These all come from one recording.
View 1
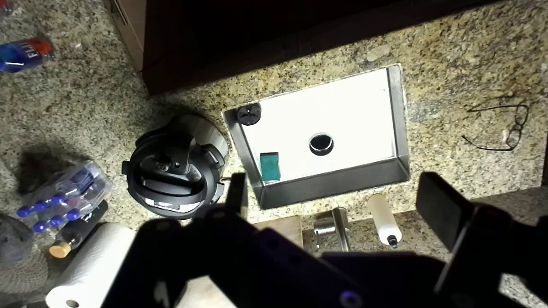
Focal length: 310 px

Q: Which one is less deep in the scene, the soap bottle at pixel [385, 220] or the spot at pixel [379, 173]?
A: The soap bottle at pixel [385, 220].
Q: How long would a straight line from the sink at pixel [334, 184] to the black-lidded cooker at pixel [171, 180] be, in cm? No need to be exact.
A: 59 centimetres.
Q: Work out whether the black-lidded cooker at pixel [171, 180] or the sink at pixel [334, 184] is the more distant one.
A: The sink.
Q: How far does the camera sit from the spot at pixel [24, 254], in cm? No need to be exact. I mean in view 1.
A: 103 centimetres.
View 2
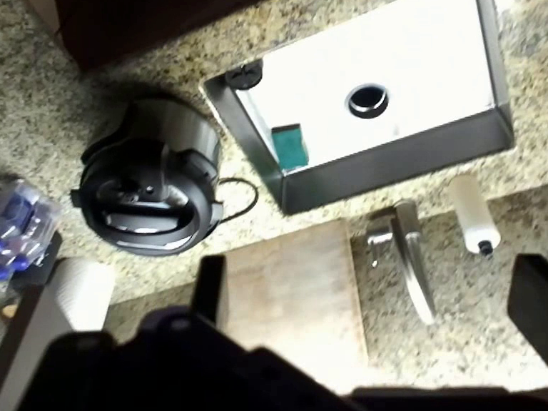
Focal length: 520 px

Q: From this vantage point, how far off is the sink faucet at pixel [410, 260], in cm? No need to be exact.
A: 88 centimetres.
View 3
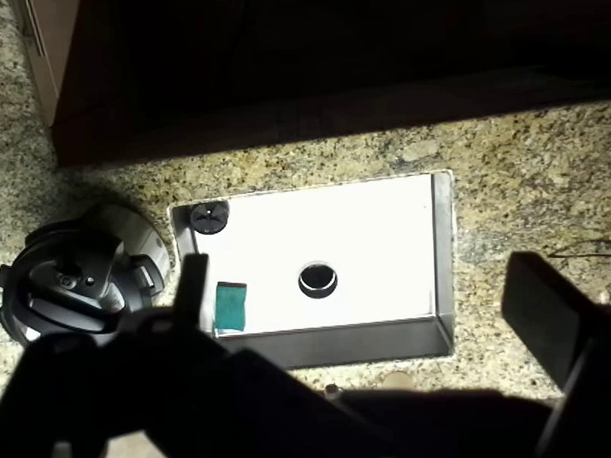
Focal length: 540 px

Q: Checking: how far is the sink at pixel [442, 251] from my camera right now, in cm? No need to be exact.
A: 113 centimetres.
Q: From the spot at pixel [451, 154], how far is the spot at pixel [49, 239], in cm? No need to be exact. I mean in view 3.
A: 69 centimetres.
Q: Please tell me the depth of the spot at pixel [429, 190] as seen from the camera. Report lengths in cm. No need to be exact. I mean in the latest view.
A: 116 centimetres.
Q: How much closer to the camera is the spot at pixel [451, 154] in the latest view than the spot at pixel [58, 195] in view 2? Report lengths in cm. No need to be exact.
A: 19 centimetres.
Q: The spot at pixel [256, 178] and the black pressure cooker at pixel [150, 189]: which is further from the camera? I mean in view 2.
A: The spot at pixel [256, 178].
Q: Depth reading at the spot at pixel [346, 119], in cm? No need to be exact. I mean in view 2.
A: 123 centimetres.
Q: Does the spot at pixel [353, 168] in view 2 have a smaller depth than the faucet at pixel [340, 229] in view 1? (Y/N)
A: N.
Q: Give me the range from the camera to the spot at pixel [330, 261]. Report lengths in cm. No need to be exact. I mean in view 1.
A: 9 centimetres.
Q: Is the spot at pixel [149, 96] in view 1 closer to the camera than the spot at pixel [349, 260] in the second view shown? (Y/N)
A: Y.
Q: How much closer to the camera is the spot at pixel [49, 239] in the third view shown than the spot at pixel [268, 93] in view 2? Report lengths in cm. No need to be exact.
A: 37 centimetres.
